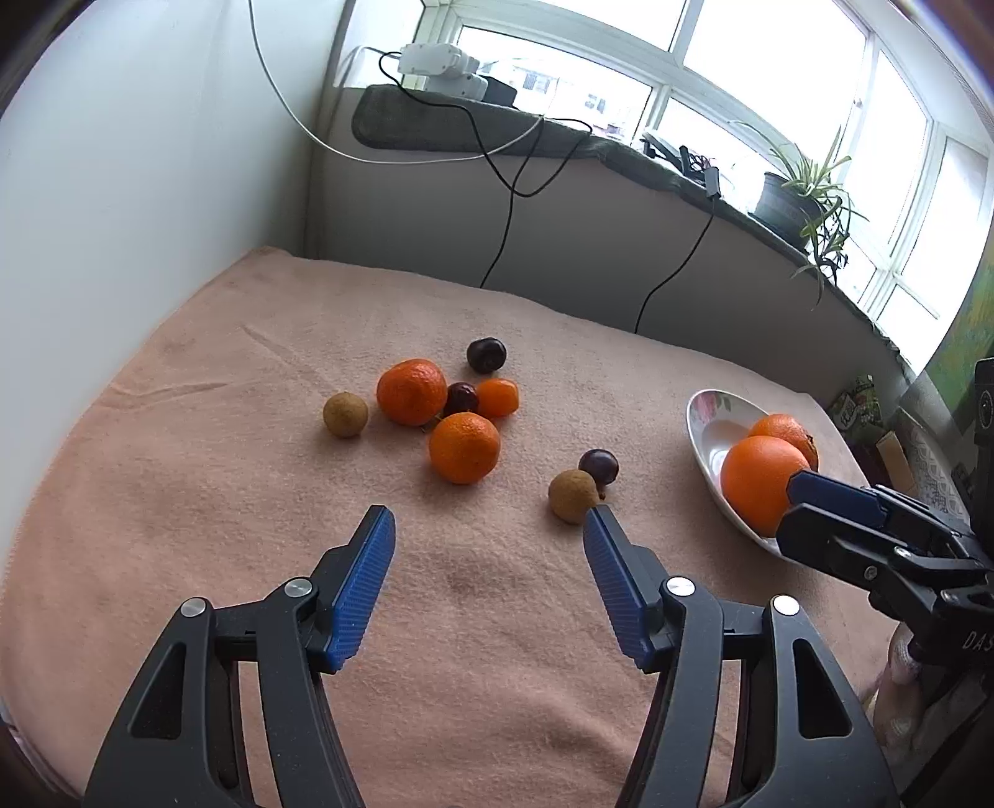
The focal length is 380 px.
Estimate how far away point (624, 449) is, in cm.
25.9
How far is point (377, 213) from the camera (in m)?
0.438
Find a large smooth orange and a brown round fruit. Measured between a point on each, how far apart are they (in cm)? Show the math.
Large smooth orange: pixel (757, 467), depth: about 20.0 cm
Brown round fruit: pixel (346, 413), depth: about 19.0 cm
Gap across the image: about 24.9 cm
Depth gap = 20.0 - 19.0 = 1.0 cm
Total distance = sqrt(gap across the image^2 + depth gap^2) = sqrt(24.9^2 + 1.0^2) = 24.9 cm
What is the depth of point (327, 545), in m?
0.155
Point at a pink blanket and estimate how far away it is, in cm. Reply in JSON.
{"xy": [491, 688], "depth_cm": 12.6}
